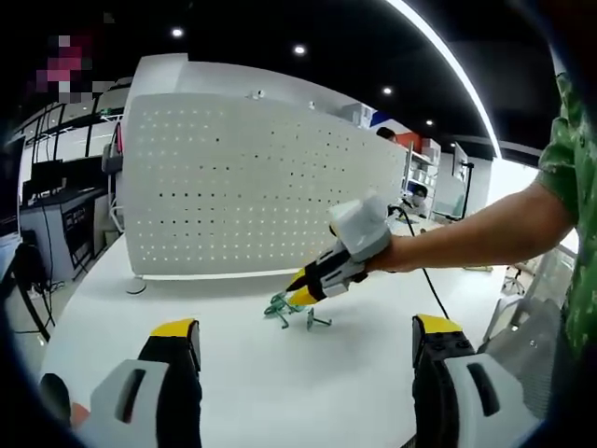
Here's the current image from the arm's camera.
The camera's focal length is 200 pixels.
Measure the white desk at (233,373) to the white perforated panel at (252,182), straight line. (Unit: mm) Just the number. 322
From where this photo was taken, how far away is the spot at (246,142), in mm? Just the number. 333
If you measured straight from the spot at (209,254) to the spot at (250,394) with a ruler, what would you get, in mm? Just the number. 279
